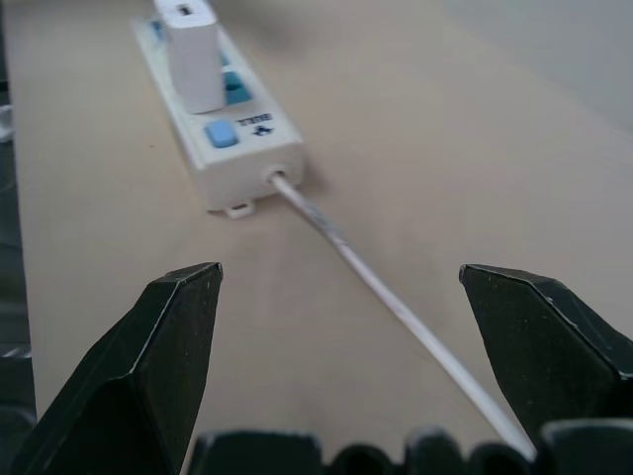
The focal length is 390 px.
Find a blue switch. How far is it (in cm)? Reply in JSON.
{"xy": [221, 134], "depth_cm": 19.6}
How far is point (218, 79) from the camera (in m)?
0.202
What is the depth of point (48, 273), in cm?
18.5
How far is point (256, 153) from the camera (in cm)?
19.8
